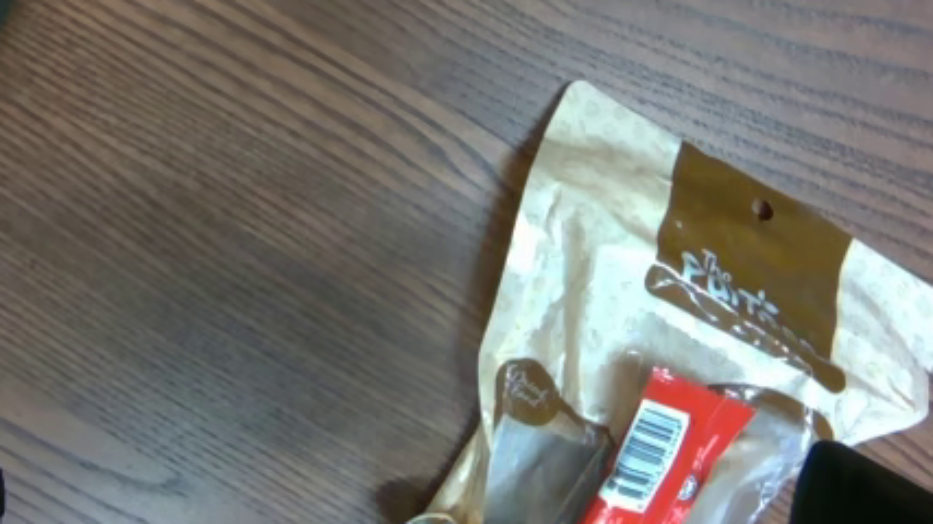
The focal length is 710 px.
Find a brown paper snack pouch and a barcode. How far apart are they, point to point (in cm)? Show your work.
Brown paper snack pouch: pixel (678, 274), depth ≈ 21.2 cm
Barcode: pixel (650, 450), depth ≈ 20.4 cm
Offset across the image ≈ 5.2 cm
Depth offset = 21.2 - 20.4 = 0.8 cm
Total distance = √(offset across the image² + depth offset²) = √(5.2² + 0.8²) = 5.3 cm
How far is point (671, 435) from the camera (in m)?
0.203
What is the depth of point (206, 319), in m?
0.252
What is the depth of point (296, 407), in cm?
25.5
